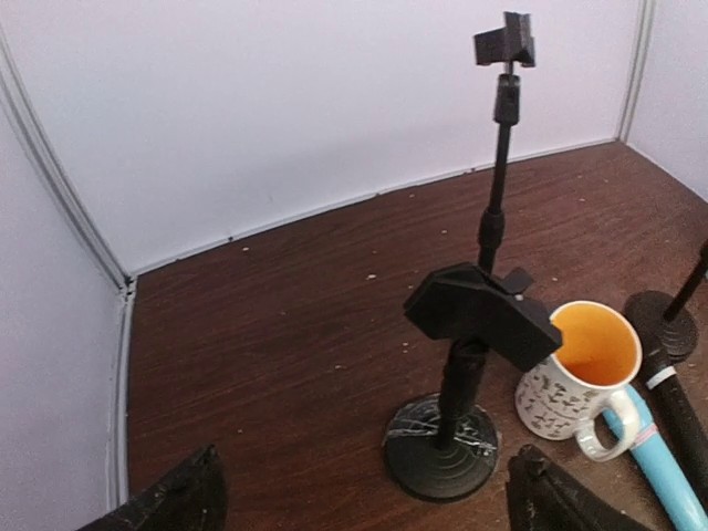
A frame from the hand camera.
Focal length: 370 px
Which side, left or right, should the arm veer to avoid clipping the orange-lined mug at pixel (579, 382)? Left.
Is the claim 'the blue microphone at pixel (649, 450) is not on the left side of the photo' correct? Yes.
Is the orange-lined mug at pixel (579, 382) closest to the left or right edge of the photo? Right.
